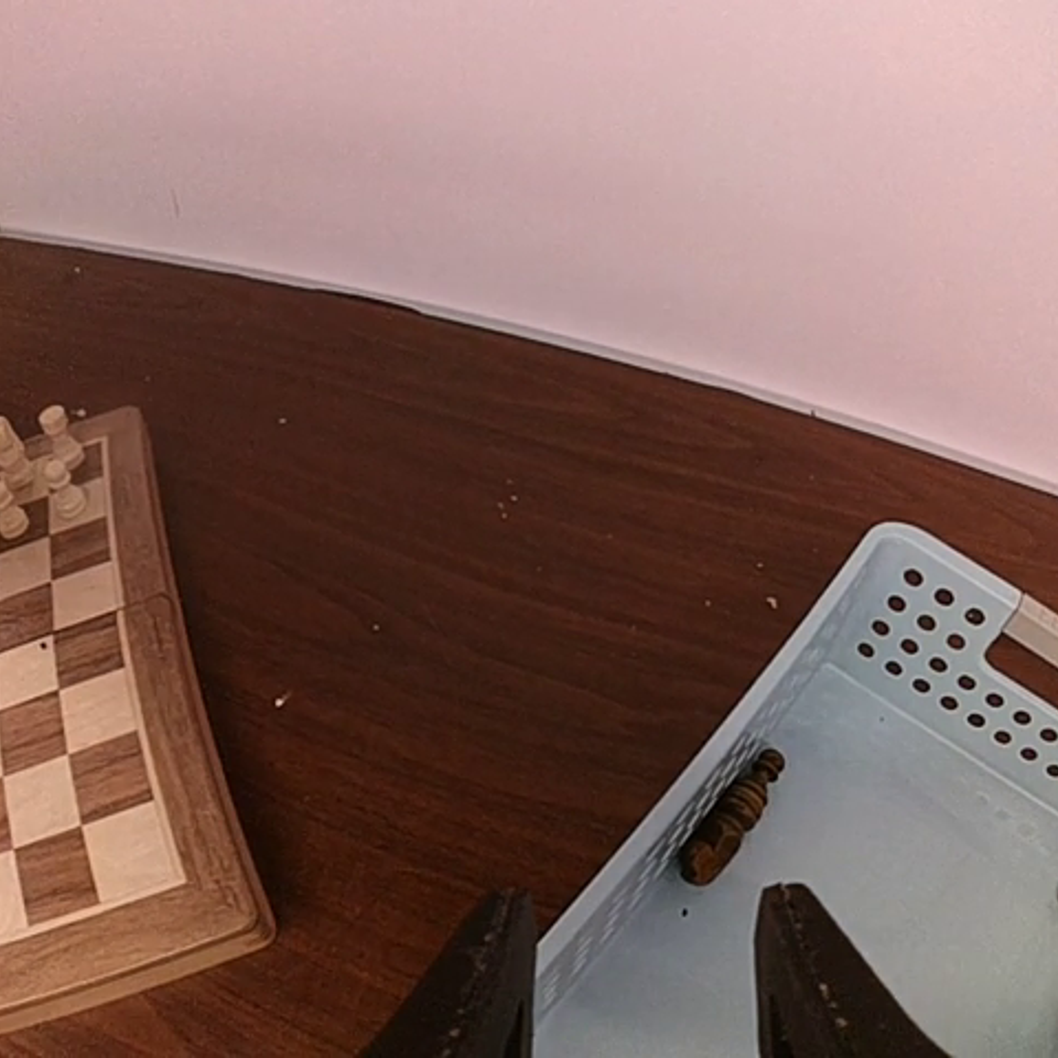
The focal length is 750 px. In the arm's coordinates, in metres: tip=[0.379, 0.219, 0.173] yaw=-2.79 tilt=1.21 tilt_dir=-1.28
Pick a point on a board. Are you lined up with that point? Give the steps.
Board: at (87, 876)
Spot straight below the gripper: (576, 1039)
Gap right in the image ≈ -0.169 m
Gap up in the image ≈ 0.022 m
Image right, in the arm's axes = (cos(yaw), sin(yaw)) = (cos(-2.79), sin(-2.79)) = (-0.939, -0.344)
Image up, in the arm's axes = (-sin(yaw), cos(yaw)) = (0.344, -0.939)
Move = gap right · image right + gap up · image up = -0.169 · (-0.939, -0.344) + 0.022 · (0.344, -0.939) = (0.166, 0.037) m
New position = tip + move = (0.379, 0.219) + (0.166, 0.037) = (0.545, 0.256) m
Length of the move = √(0.166² + 0.037²) = 0.170 m
Lined up (within 0.02 m)? 0.170 ≥ 0.02, so no
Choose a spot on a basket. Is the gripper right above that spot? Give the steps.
Basket: at (940, 799)
Spot straight below the gripper: (576, 1039)
Gap right in the image ≈ 0.151 m
Gap up in the image ≈ 0.094 m
Image right, in the arm's axes = (cos(yaw), sin(yaw)) = (cos(-2.79), sin(-2.79)) = (-0.939, -0.344)
Image up, in the arm's axes = (-sin(yaw), cos(yaw)) = (0.344, -0.939)
Move = gap right · image right + gap up · image up = 0.151 · (-0.939, -0.344) + 0.094 · (0.344, -0.939) = (-0.109, -0.140) m
New position = tip + move = (0.379, 0.219) + (-0.109, -0.140) = (0.270, 0.079) m
Length of the move = √((-0.109)² + (-0.140)²) = 0.177 m
Lined up (within 0.02 m)? 0.177 ≥ 0.02, so no
